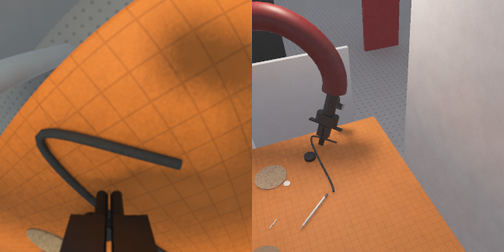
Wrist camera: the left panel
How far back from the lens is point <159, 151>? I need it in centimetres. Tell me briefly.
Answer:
Seen from the camera, point <159, 151> lies at a depth of 11 cm.
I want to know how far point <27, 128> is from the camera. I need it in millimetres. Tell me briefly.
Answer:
Point <27, 128> is at a depth of 121 mm.
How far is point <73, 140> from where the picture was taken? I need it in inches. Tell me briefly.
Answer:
Point <73, 140> sits 4 in from the camera.
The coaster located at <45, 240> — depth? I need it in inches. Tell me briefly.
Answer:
The coaster located at <45, 240> is at a depth of 8 in.
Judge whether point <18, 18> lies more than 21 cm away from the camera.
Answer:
yes
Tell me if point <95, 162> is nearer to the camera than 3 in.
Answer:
no
